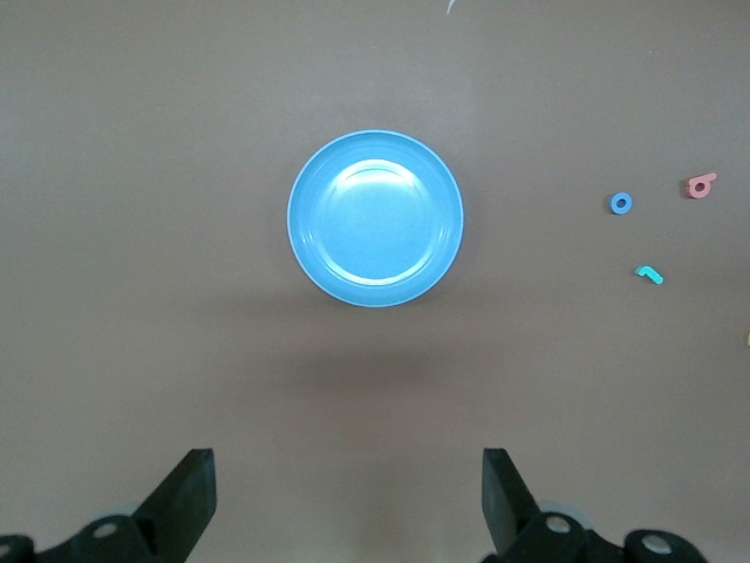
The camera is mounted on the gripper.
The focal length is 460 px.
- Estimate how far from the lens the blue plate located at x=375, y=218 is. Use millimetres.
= 528
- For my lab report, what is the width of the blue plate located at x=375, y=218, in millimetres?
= 198
